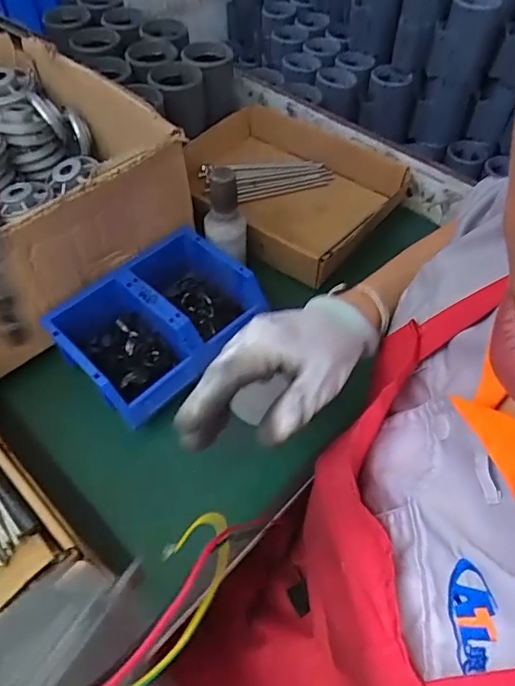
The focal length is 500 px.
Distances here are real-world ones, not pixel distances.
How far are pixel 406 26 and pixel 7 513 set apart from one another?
1.018 m

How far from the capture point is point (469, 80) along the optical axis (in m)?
0.974

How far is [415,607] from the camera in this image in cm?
25.1

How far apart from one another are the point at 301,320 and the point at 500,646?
209 millimetres

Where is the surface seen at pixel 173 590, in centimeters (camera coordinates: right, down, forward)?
(-7.8, 22.8, 46.5)

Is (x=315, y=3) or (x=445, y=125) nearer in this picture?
(x=445, y=125)

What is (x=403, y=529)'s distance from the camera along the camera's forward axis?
0.275 meters

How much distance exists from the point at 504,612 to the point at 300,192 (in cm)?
66.9

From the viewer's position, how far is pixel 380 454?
315mm

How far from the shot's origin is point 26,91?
2.134 ft

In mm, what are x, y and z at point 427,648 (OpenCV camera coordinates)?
(80, 143, 236)

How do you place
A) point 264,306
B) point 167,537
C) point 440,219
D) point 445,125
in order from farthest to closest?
point 445,125 > point 440,219 > point 264,306 > point 167,537

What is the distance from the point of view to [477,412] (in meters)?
0.237

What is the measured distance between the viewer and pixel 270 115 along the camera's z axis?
817 mm

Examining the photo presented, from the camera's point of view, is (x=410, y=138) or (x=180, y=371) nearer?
(x=180, y=371)

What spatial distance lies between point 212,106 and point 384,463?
2.282 feet

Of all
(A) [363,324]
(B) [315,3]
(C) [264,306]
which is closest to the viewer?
(A) [363,324]

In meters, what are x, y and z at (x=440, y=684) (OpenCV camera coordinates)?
(0.079, 0.148, 0.219)

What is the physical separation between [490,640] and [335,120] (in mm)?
731

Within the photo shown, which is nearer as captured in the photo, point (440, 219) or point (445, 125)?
point (440, 219)

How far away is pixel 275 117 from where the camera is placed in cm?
81.8

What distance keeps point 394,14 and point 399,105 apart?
0.160 m

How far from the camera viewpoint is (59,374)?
0.591 m
